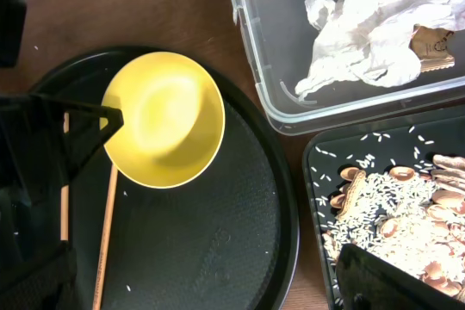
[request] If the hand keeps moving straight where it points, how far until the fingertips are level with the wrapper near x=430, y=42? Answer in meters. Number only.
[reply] 0.161
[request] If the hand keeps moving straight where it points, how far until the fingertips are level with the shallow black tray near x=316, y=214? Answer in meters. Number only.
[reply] 0.145
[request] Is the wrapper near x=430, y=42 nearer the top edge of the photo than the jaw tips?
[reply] yes
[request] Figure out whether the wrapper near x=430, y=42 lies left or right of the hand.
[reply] right
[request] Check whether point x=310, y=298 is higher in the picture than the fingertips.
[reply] no
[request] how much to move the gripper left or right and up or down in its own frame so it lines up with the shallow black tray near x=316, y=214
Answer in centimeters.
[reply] right 10.4; down 9.0
